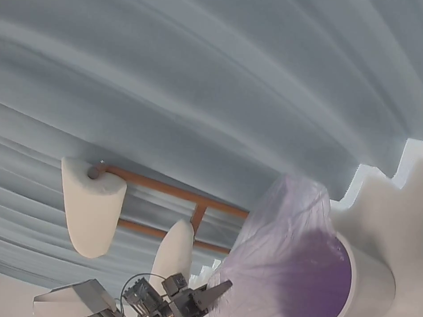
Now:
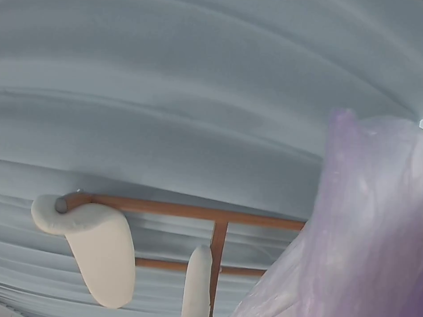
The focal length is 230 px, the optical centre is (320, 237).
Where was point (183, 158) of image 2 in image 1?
[186, 155]
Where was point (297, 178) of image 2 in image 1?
[262, 185]
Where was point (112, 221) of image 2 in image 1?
[121, 189]
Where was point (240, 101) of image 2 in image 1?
[240, 135]
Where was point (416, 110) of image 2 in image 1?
[356, 159]
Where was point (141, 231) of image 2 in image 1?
[129, 197]
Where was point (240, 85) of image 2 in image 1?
[243, 124]
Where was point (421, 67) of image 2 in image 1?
[357, 142]
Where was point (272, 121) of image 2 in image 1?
[257, 151]
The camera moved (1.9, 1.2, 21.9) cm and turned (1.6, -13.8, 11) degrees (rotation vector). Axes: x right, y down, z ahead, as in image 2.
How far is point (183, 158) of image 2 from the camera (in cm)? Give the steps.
Same point in image 1: (186, 155)
Lens distortion: too large to triangulate
Depth by eye ≈ 39.7 cm
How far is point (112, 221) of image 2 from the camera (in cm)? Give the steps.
Same point in image 1: (121, 189)
Lens distortion: too large to triangulate
Depth by eye ≈ 37.0 cm
